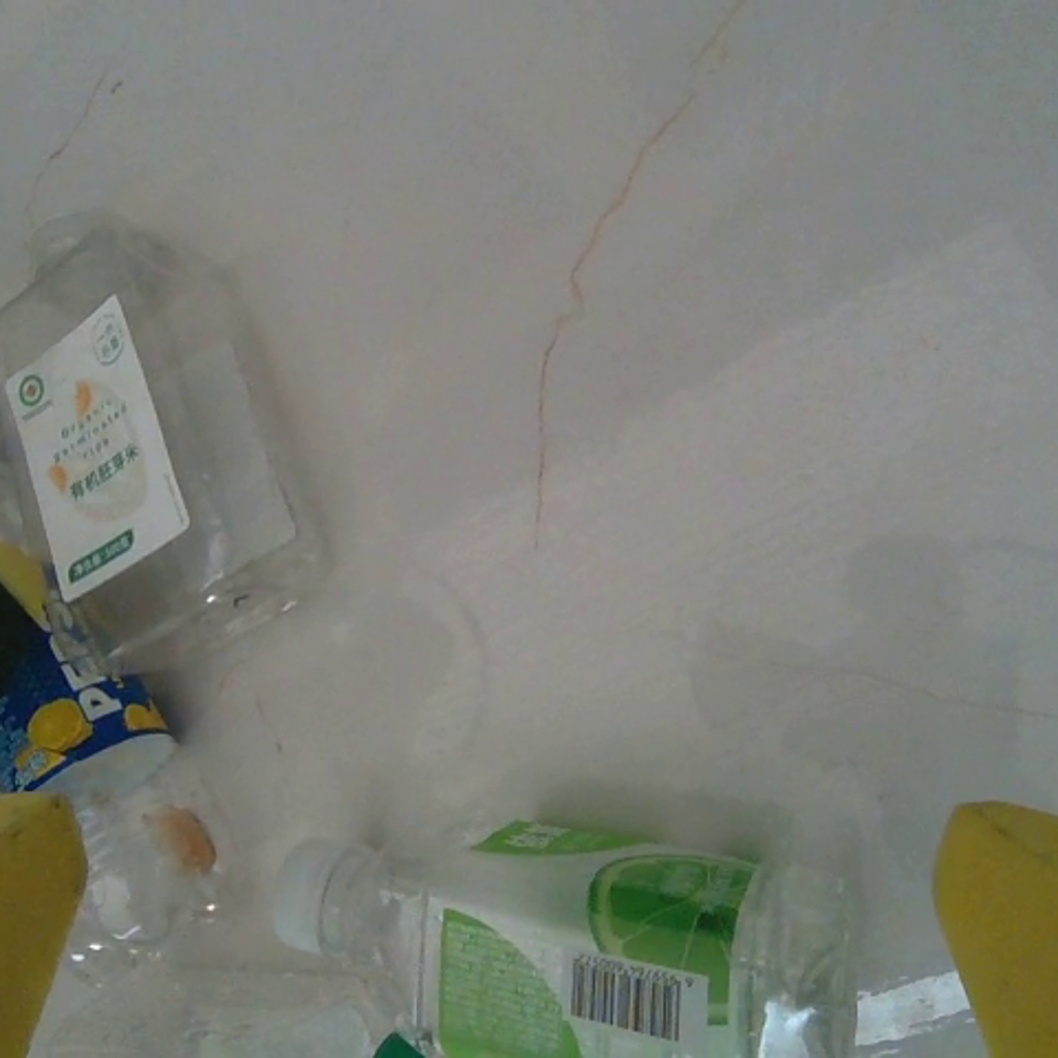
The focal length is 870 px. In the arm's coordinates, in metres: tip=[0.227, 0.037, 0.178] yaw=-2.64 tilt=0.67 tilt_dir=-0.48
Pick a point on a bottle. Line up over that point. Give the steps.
Bottle: pixel (170, 523)
Where the gripper would land: (742, 688)
Error right in the image ≈ -0.165 m
Error up in the image ≈ 0.048 m
Image right, in the arm's axes = (cos(yaw), sin(yaw)) = (cos(-2.64), sin(-2.64)) = (-0.877, -0.481)
Image up, in the arm's axes = (-sin(yaw), cos(yaw)) = (0.481, -0.877)
Move = error right × image right + error up × image up = -0.165 × (-0.877, -0.481) + 0.048 × (0.481, -0.877) = (0.168, 0.037) m
Target = tip + move = (0.227, 0.037) + (0.168, 0.037) = (0.395, 0.074) m
Distance to move = √(0.168² + 0.037²) = 0.172 m
Lined up before the move (within 0.02 m)? 0.172 ≥ 0.02, so no
